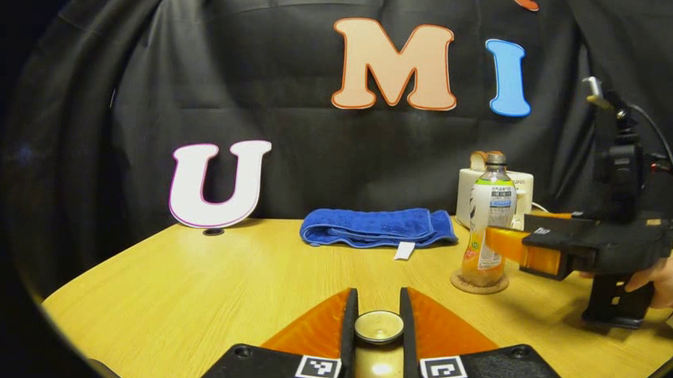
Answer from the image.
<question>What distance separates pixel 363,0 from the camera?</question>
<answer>about 609 mm</answer>
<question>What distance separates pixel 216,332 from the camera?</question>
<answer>about 228 mm</answer>
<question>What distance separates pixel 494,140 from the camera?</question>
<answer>about 719 mm</answer>
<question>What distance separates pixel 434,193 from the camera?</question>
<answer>about 754 mm</answer>
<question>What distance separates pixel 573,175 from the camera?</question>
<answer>about 721 mm</answer>
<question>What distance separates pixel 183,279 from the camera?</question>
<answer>about 337 mm</answer>
